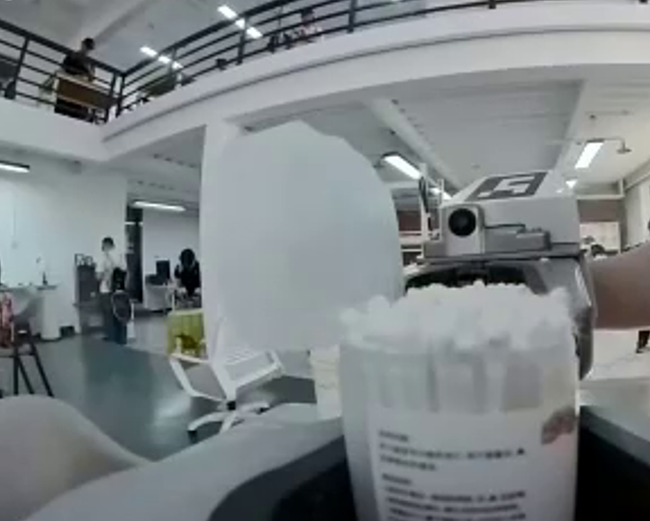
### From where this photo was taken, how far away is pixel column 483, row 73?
2.16 m

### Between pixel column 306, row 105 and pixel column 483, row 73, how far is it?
1.58 m

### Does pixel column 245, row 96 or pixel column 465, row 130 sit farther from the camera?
pixel column 465, row 130

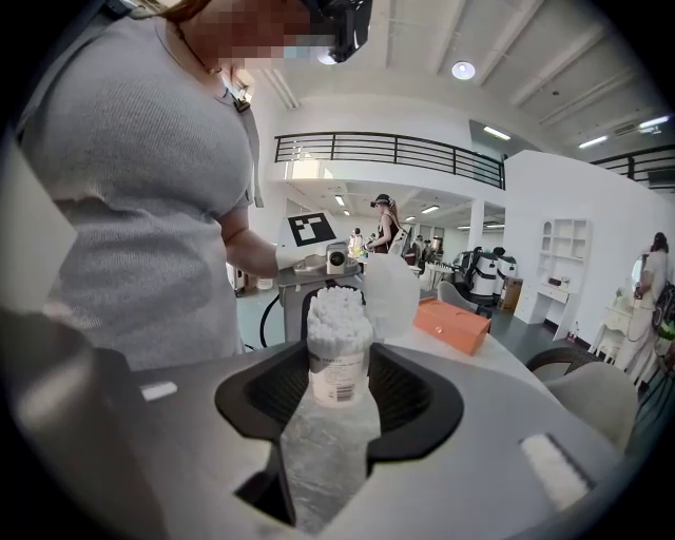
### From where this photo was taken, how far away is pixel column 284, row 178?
3.55 m

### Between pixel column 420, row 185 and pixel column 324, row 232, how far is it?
3.97 m

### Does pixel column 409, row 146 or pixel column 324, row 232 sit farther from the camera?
pixel column 409, row 146

